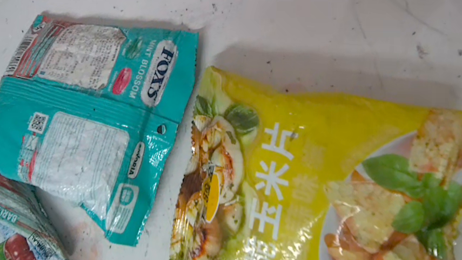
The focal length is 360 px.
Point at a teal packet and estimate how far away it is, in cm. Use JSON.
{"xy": [93, 94], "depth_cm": 23.7}
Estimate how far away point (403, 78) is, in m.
0.192
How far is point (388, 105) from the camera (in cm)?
17.1
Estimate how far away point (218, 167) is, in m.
0.197
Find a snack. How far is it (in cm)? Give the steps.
Location: (327, 184)
Opposite edges: (177, 203), (451, 250)
Size in the image = sqrt((451 - 177)^2 + (250 - 203)^2) = 278 px
True size: about 13.8 cm
Distance = focal length * true size / size in the image = 360 * 13.8 / 278 = 17.9 cm
